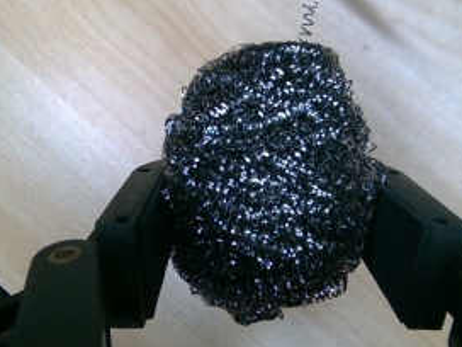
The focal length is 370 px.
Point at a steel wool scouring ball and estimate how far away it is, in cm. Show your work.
Pixel: (276, 179)
Endpoints: (255, 45), (291, 305)
Size in pixels = sqrt((291 - 255)**2 + (305 - 45)**2) = 262 px
Physical size ~ 5.3 cm
Distance = focal length * physical size / size in pixels = 370 * 5.3 / 262 = 7.5 cm
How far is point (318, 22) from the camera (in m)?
0.16
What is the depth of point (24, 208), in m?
0.18
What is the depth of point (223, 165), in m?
0.07
